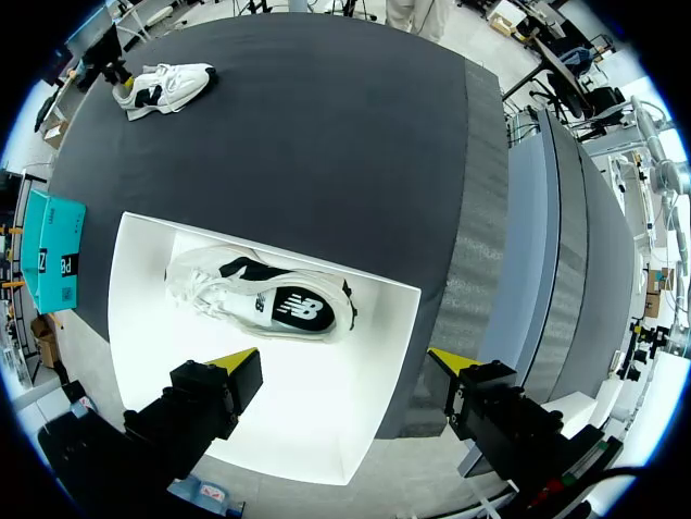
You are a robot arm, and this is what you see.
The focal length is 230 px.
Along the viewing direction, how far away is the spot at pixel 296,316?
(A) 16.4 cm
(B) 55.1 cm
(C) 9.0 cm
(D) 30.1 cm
D
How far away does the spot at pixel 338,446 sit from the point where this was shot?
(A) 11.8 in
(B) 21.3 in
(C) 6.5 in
A
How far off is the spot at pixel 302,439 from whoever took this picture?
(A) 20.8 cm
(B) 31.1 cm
B
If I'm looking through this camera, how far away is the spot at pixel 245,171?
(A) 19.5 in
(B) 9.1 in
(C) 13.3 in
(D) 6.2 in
C
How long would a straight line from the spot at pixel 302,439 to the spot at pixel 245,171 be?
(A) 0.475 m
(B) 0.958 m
A
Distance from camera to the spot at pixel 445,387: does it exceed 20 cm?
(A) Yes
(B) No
B
